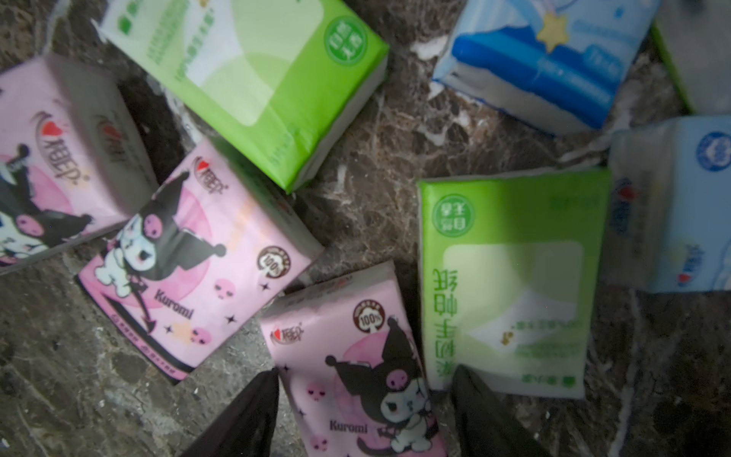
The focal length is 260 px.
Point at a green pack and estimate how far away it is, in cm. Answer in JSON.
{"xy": [501, 285], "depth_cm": 8.1}
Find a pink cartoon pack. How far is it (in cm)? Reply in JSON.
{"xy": [335, 395], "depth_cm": 9.2}
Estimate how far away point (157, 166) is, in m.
0.11
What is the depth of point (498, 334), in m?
0.08
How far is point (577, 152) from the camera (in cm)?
10.2
